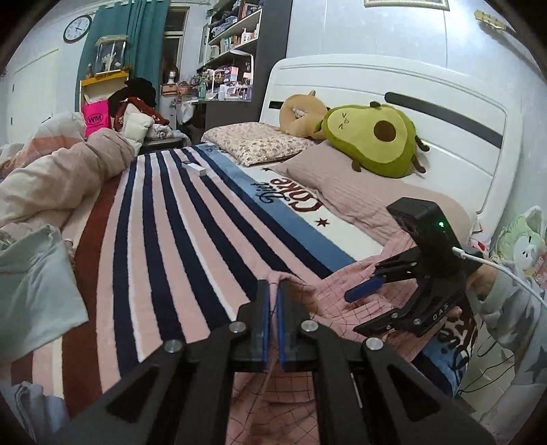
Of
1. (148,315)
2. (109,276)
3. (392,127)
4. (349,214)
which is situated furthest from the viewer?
(392,127)

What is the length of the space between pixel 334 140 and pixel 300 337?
2.453ft

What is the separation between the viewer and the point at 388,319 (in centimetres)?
16.9

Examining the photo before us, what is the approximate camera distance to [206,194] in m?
0.58

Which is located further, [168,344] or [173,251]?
[173,251]

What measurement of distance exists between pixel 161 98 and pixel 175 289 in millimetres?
2819

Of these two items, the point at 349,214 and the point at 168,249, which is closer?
the point at 168,249

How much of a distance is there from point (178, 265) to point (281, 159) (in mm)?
686

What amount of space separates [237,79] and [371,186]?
1.83 m

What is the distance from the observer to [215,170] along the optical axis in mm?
753

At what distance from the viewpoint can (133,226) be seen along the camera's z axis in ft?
1.36

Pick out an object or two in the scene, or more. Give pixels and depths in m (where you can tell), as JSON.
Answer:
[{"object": "white headboard", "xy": [444, 103]}, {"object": "small white box", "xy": [194, 168], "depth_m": 0.721}, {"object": "heaped beige duvet", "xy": [62, 170]}, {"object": "striped bed blanket", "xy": [177, 239], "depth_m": 0.398}, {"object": "pants", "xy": [342, 294]}, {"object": "pale blue garment", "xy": [34, 291]}]

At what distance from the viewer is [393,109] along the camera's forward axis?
0.57 m

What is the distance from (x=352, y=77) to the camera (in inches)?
29.23

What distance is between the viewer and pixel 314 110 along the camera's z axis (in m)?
0.90

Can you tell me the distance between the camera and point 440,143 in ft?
1.74

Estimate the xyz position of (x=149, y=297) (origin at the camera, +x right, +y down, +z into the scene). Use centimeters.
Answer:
(-18.8, 10.2, 26.8)

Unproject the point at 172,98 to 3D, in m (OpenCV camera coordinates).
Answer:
(-1.288, -1.709, 2.099)
